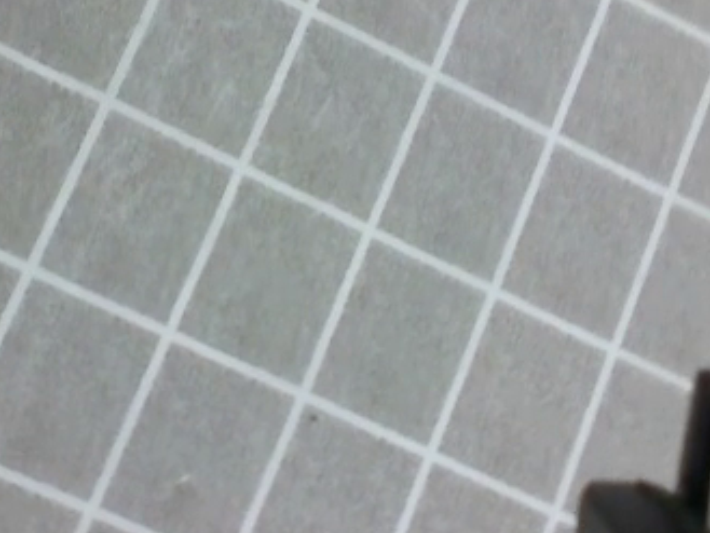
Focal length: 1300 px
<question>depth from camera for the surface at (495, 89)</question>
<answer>About 0.366 m from the camera.</answer>
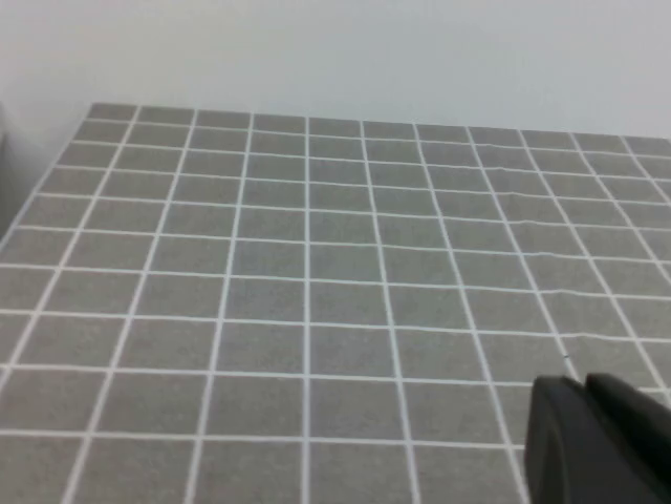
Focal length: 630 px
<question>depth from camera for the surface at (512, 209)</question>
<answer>About 0.489 m from the camera.</answer>
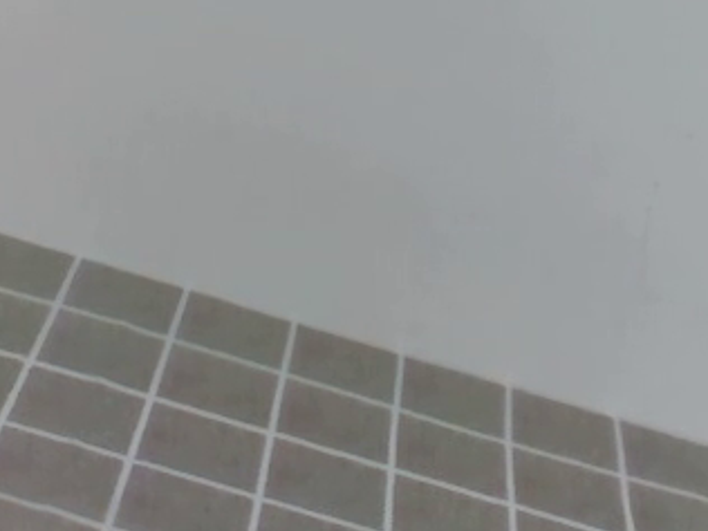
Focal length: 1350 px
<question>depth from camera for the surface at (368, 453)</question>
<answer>About 0.527 m from the camera.</answer>
